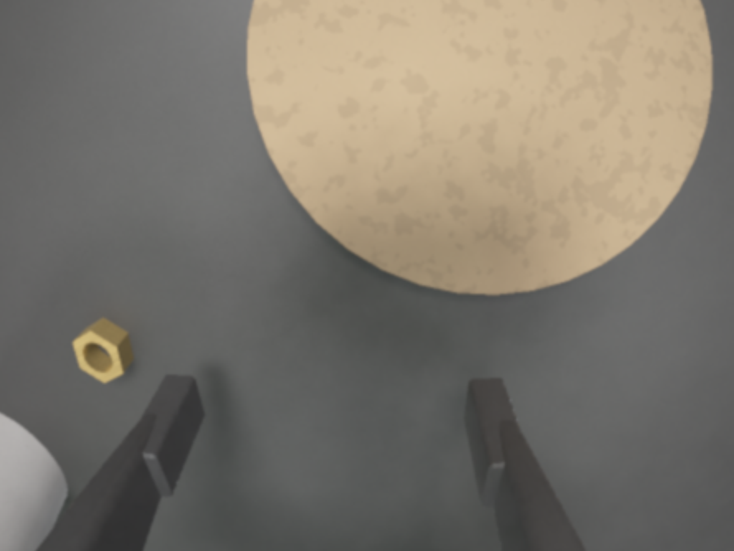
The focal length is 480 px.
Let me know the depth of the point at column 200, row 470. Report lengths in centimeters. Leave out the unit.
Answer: 12.4
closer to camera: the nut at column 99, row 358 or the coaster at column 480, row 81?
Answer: coaster
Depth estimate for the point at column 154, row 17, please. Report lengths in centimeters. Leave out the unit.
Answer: 7.7
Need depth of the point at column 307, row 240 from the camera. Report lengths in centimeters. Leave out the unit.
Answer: 9.5
